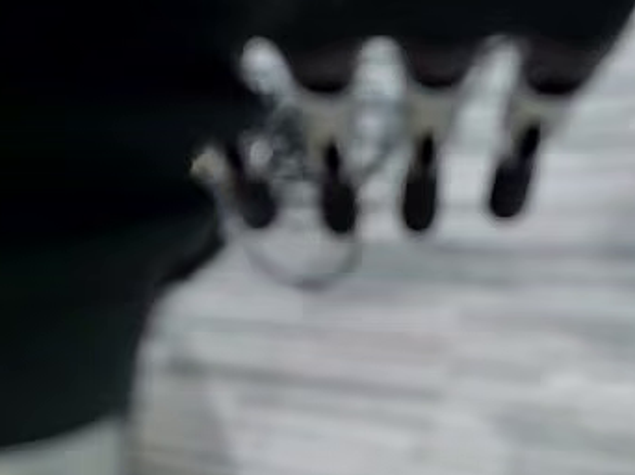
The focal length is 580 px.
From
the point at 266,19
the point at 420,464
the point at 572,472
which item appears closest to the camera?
the point at 266,19

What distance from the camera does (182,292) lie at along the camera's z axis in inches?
38.74

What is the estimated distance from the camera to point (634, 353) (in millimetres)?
597

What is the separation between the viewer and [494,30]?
11.0 centimetres

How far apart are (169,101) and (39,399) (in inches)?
2.06

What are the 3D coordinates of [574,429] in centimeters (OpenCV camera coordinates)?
(27.3, 20.2, 57.5)

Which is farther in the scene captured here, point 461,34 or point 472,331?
point 472,331

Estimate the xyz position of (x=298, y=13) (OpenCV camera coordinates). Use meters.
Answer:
(-0.003, -0.036, 0.105)

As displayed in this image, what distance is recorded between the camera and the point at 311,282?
871 mm

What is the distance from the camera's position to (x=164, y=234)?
0.276 ft

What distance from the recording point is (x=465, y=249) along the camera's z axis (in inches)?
30.77

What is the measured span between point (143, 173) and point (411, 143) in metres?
0.110

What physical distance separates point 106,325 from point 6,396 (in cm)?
1.9

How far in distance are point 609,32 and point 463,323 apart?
2.072 feet

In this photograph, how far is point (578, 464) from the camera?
552mm

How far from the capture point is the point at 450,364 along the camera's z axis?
0.685 m

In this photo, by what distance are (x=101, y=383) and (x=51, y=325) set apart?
1.6 cm

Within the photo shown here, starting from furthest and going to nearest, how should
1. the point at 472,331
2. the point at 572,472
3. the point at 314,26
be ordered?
the point at 472,331 → the point at 572,472 → the point at 314,26

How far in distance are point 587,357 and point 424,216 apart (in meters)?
0.510

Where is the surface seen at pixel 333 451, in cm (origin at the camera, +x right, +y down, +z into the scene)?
(1.7, 25.9, 68.3)

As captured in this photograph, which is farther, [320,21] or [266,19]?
[320,21]

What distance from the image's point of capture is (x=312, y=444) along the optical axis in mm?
701

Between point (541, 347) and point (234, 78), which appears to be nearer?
point (234, 78)
